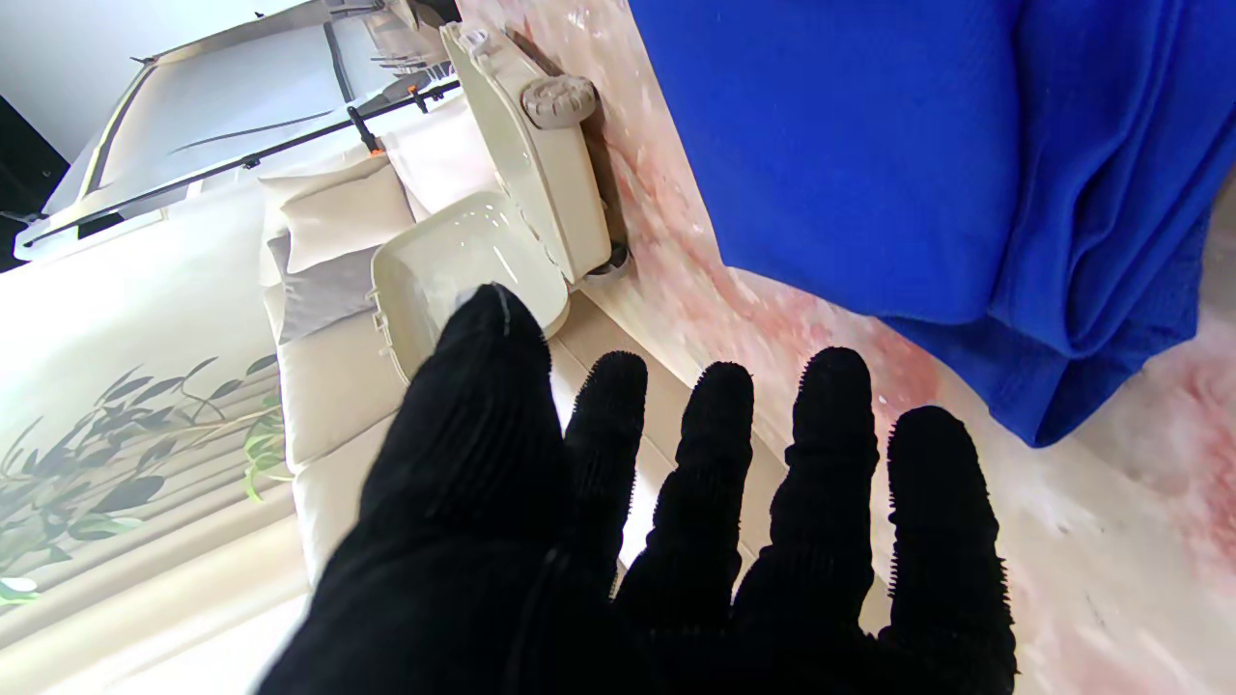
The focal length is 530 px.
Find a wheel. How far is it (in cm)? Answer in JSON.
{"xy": [560, 97], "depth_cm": 40.7}
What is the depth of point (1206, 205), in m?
0.10
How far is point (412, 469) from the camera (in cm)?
6.1
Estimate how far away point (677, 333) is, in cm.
50.2
